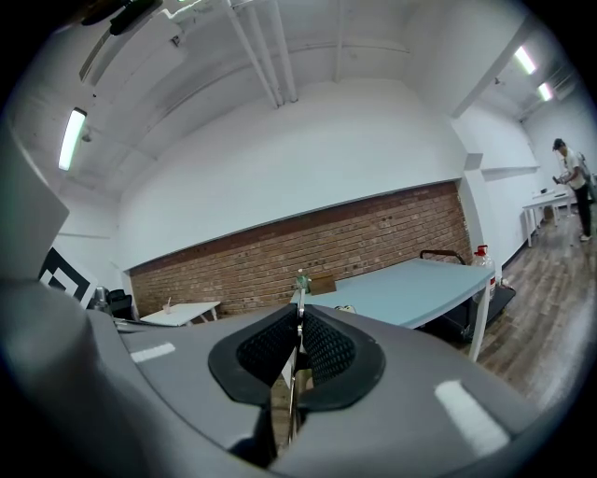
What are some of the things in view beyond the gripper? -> Tables, a person, ceiling lights, a cart and a bottle with a red top
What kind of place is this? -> It is a large indoor room with white walls, a strip of exposed brick and a wood-look floor.
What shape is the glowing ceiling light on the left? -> A long, thin rectangle
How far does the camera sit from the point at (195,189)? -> 135 centimeters
